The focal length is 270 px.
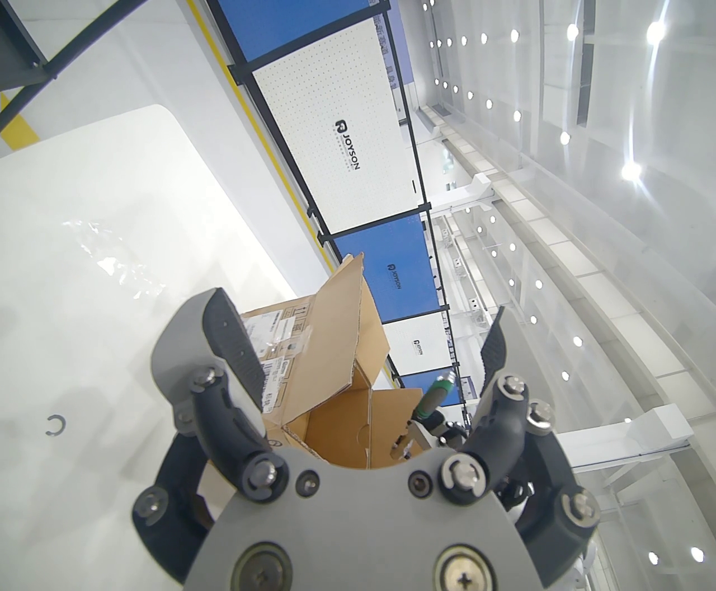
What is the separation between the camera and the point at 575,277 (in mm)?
5001

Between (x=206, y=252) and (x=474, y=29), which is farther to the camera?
(x=474, y=29)

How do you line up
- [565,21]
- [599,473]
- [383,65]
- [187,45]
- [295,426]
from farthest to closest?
[599,473]
[565,21]
[383,65]
[187,45]
[295,426]

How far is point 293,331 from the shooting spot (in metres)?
0.40

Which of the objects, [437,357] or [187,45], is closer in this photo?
[187,45]

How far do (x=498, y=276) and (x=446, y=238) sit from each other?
1.73 meters

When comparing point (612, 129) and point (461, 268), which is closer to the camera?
point (612, 129)

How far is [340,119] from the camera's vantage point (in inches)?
82.42

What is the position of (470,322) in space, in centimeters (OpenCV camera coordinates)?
(256.1, 66.1, 659.2)

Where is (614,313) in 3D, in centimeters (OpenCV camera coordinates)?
(433.0, 31.5, 446.1)

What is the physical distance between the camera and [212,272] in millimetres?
458

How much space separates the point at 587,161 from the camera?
4.58 metres

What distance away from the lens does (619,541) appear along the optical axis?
4.20 metres

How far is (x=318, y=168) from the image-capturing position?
2339 mm

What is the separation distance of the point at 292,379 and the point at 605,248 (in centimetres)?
635.6

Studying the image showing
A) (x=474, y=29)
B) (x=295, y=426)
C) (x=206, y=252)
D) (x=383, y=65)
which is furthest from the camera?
(x=474, y=29)

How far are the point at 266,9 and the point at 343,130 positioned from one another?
90.2cm

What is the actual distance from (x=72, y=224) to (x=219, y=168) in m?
1.49

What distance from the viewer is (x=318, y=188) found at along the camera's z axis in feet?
8.05

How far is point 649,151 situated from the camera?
346.7 centimetres

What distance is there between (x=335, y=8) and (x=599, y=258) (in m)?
5.77

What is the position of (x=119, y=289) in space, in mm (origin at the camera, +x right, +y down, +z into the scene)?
(-297, -8, 307)

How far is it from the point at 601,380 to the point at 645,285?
190.2cm
